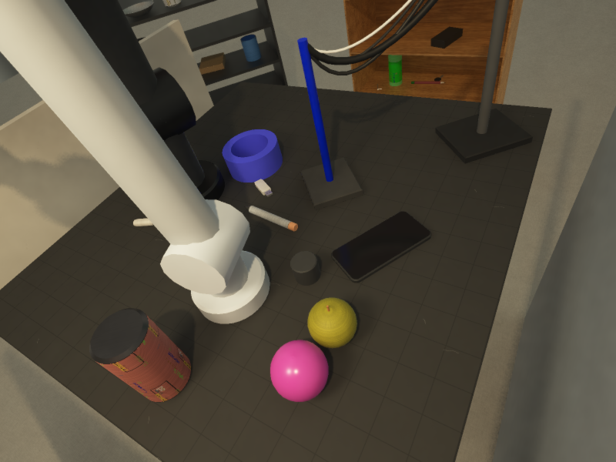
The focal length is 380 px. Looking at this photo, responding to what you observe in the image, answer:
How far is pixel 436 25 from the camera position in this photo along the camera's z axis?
148.5cm

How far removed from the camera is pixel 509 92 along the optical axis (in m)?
2.07

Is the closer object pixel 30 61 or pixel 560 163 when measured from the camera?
pixel 30 61

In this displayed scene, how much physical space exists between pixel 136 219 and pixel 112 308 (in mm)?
204

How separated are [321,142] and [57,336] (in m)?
0.51

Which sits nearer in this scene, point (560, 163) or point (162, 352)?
point (162, 352)

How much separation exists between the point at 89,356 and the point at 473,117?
0.76 m

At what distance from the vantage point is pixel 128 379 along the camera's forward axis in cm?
42.2

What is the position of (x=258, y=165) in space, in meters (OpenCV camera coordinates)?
(-0.094, -0.125, 0.720)

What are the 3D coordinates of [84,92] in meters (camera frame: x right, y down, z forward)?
(-0.189, -0.117, 0.321)

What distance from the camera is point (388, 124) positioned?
79.0 centimetres

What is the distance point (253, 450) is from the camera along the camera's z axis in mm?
419

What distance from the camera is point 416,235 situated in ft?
1.86

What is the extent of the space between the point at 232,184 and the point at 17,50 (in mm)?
471

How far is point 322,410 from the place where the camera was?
434 millimetres

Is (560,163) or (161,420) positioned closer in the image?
(161,420)

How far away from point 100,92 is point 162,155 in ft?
0.26

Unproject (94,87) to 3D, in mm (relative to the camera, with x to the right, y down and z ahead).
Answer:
(-182, -123, 325)

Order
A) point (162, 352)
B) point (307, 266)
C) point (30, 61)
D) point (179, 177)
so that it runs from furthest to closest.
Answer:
point (307, 266)
point (162, 352)
point (179, 177)
point (30, 61)

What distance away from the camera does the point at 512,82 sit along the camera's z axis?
2133 millimetres

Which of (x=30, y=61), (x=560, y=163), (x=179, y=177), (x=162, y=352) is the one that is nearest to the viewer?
(x=30, y=61)

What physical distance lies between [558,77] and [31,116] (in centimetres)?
240.6

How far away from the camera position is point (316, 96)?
563 millimetres
